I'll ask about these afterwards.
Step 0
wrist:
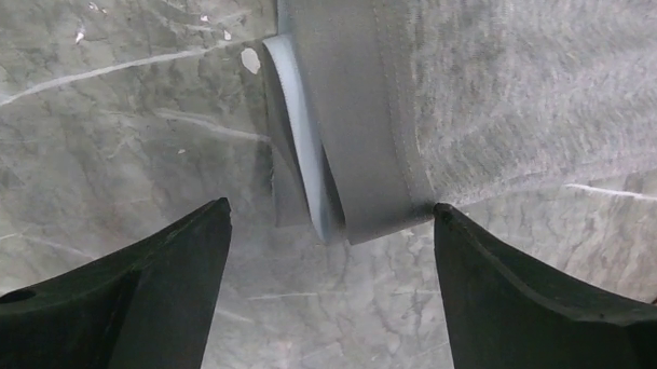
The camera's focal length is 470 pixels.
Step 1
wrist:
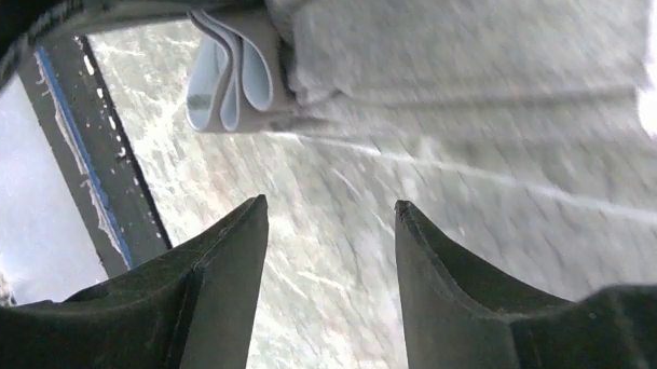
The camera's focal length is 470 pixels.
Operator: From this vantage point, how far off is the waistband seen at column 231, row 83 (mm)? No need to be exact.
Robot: 174mm
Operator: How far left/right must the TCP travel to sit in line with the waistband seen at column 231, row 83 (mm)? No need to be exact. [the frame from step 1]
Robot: Left: 37mm
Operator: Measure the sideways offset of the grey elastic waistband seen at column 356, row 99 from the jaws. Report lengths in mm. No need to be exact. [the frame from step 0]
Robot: Right: 9mm
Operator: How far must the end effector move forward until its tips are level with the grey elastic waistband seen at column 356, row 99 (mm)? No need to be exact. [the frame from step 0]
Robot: 15mm
